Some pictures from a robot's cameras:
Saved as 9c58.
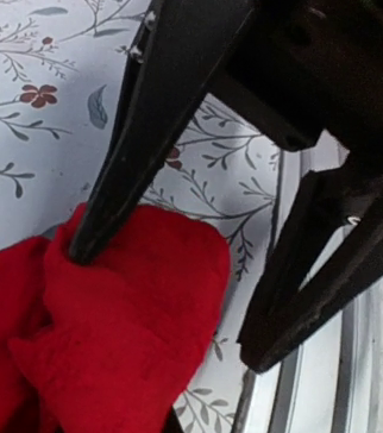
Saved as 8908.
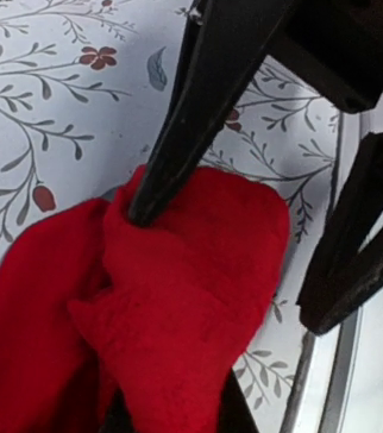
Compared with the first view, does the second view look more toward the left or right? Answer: Left.
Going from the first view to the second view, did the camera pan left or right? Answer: Left.
